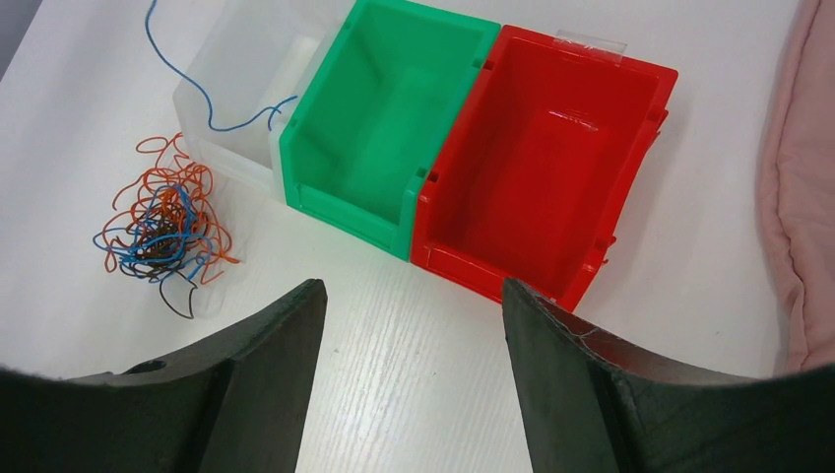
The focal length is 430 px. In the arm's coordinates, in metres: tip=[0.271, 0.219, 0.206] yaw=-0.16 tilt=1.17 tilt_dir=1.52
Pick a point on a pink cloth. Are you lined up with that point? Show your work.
Pink cloth: at (796, 192)
Going straight down, the gripper lands at: (475, 324)
Gap right in the image ≈ 0.225 m
Gap up in the image ≈ 0.084 m
Image right, in the arm's axes = (cos(yaw), sin(yaw)) = (cos(-0.16), sin(-0.16)) = (0.987, -0.159)
Image up, in the arm's axes = (-sin(yaw), cos(yaw)) = (0.159, 0.987)
Move = gap right × image right + gap up × image up = 0.225 × (0.987, -0.159) + 0.084 × (0.159, 0.987) = (0.235, 0.047) m
Goal = tip + move = (0.271, 0.219) + (0.235, 0.047) = (0.506, 0.266) m
Distance to move = √(0.235² + 0.047²) = 0.240 m
Lined up (within 0.02 m)? 0.240 ≥ 0.02, so no
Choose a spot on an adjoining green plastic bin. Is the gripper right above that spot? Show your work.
Adjoining green plastic bin: at (366, 130)
Going straight down, the gripper lands at: (475, 324)
Gap right in the image ≈ -0.093 m
Gap up in the image ≈ 0.176 m
Image right, in the arm's axes = (cos(yaw), sin(yaw)) = (cos(-0.16), sin(-0.16)) = (0.987, -0.159)
Image up, in the arm's axes = (-sin(yaw), cos(yaw)) = (0.159, 0.987)
Move = gap right × image right + gap up × image up = -0.093 × (0.987, -0.159) + 0.176 × (0.159, 0.987) = (-0.064, 0.188) m
Goal = tip + move = (0.271, 0.219) + (-0.064, 0.188) = (0.207, 0.407) m
Distance to move = √((-0.064)² + 0.188²) = 0.199 m
Lined up (within 0.02 m)? 0.199 ≥ 0.02, so no
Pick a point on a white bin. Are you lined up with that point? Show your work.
White bin: at (262, 53)
Going straight down, the gripper lands at: (475, 324)
Gap right in the image ≈ -0.202 m
Gap up in the image ≈ 0.268 m
Image right, in the arm's axes = (cos(yaw), sin(yaw)) = (cos(-0.16), sin(-0.16)) = (0.987, -0.159)
Image up, in the arm's axes = (-sin(yaw), cos(yaw)) = (0.159, 0.987)
Move = gap right × image right + gap up × image up = -0.202 × (0.987, -0.159) + 0.268 × (0.159, 0.987) = (-0.157, 0.297) m
Goal = tip + move = (0.271, 0.219) + (-0.157, 0.297) = (0.114, 0.516) m
Distance to move = √((-0.157)² + 0.297²) = 0.336 m
Lined up (within 0.02 m)? 0.336 ≥ 0.02, so no
